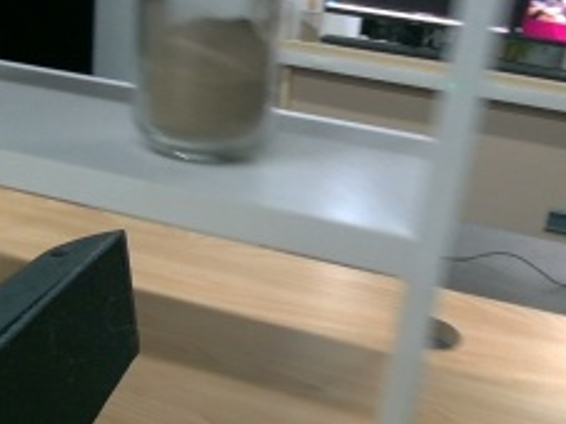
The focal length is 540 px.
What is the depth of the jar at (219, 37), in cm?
21.3
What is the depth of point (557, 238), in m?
1.424
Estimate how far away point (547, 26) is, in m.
1.577
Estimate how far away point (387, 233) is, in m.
0.167
